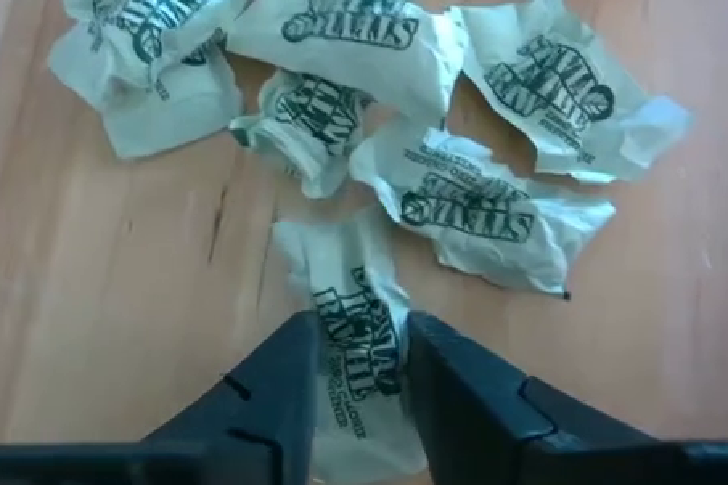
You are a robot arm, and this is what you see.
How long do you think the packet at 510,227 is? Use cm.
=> Estimated 5.0 centimeters.
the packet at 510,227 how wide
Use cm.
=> Somewhere near 2.4 centimeters.
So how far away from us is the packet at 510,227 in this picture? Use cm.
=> Estimated at 10.8 centimeters.
